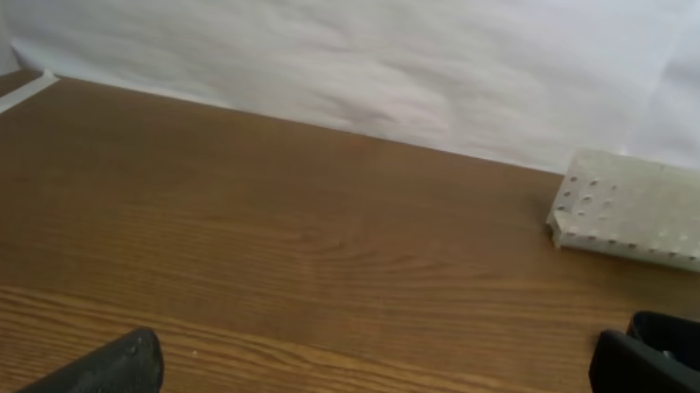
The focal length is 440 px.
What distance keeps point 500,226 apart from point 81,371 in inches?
18.02

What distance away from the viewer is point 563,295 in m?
0.396

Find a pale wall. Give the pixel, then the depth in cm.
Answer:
(357, 30), 56.4 cm

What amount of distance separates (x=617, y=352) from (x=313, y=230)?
0.361 m

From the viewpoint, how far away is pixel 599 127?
0.580 metres

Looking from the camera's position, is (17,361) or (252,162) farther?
(252,162)

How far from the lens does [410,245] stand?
0.433 m

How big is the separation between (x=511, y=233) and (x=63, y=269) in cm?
41.7

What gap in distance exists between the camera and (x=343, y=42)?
57.5 cm

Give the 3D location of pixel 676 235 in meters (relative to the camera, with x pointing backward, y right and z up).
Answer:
(-0.442, 0.343, -0.042)

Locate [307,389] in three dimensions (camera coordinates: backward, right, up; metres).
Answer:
(-0.285, -0.027, -0.124)

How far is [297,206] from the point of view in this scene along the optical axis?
466mm

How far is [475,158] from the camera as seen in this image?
631mm

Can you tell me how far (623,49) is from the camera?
53.1 centimetres

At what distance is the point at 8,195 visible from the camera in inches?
16.51

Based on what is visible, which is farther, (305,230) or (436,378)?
(305,230)

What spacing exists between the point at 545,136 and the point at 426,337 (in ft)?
1.274

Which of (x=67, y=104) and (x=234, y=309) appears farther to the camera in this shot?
(x=67, y=104)

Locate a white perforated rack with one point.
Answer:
(651, 211)
